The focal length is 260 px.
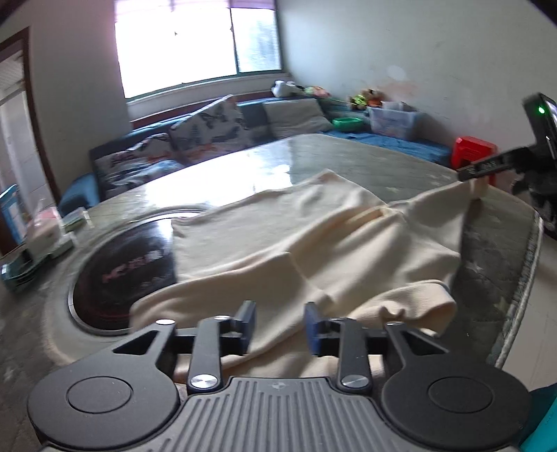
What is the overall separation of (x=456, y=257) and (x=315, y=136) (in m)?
0.632

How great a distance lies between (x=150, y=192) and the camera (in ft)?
1.641

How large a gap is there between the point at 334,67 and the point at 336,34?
393 millimetres

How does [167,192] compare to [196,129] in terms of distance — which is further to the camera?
[196,129]

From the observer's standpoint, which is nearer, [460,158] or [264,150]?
[264,150]

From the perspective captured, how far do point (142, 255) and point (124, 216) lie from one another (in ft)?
0.536

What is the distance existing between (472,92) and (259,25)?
8.476 feet

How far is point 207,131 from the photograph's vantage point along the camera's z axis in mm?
1817

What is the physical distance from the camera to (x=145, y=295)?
9.79 inches

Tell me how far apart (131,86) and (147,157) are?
4.139 feet

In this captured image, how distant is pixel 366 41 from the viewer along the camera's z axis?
1.766 m

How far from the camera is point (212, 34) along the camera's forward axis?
2.152 metres

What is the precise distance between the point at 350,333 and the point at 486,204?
0.409 metres

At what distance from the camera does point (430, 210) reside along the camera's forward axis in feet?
0.965

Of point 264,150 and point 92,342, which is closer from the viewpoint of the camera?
point 92,342

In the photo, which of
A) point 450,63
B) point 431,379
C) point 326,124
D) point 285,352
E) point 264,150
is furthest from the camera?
point 326,124

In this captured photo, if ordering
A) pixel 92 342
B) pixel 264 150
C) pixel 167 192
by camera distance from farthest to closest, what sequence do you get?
pixel 264 150 → pixel 167 192 → pixel 92 342

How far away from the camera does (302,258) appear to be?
0.862 ft

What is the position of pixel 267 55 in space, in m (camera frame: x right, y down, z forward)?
(-0.165, -2.415, 2.638)

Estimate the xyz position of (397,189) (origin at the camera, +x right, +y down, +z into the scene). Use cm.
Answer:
(19.3, -9.2, 39.1)

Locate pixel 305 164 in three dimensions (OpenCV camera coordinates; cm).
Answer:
(5.2, -16.6, 51.6)

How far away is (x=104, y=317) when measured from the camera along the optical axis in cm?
22.2

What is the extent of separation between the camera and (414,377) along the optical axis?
0.060 m
